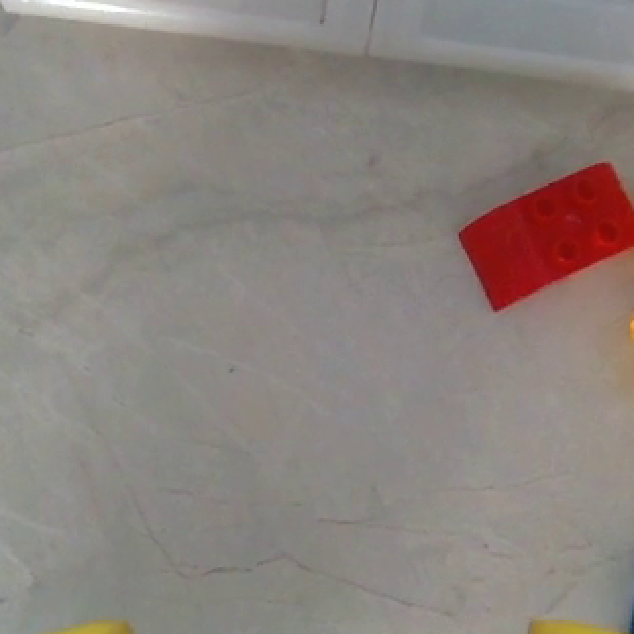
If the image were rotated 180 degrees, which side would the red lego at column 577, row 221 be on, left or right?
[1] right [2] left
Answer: 2
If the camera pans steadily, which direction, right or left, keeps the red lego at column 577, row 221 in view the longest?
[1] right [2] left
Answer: 1
